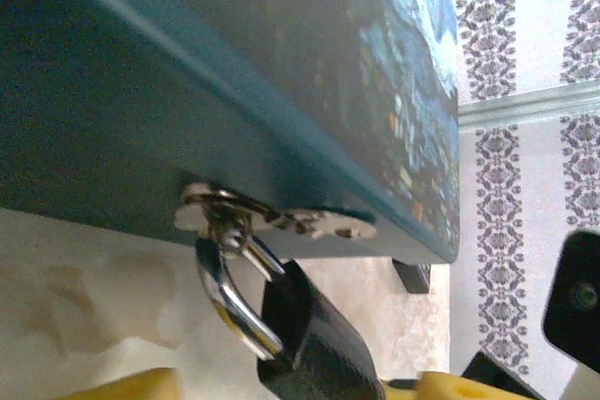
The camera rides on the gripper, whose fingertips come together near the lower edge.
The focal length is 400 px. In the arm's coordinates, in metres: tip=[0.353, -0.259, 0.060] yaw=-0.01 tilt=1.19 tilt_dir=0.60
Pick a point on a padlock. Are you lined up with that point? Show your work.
Padlock: at (315, 361)
Spot straight below the gripper: (297, 390)
Error right in the image ≈ -0.011 m, after correcting for the viewing angle (in raw pixels, the point is right of the landing spot)
Error up in the image ≈ 0.010 m
Image right, in the arm's axes = (cos(yaw), sin(yaw)) = (cos(-0.01), sin(-0.01)) = (1.000, -0.010)
Image up, in the arm's axes = (-sin(yaw), cos(yaw)) = (0.010, 1.000)
Move = error right × image right + error up × image up = -0.011 × (1.000, -0.010) + 0.010 × (0.010, 1.000) = (-0.011, 0.010) m
New position = tip + move = (0.353, -0.259) + (-0.011, 0.010) = (0.342, -0.249) m
Distance to move = √((-0.011)² + 0.010²) = 0.015 m
Lined up (within 0.02 m)? 0.015 < 0.02, so yes
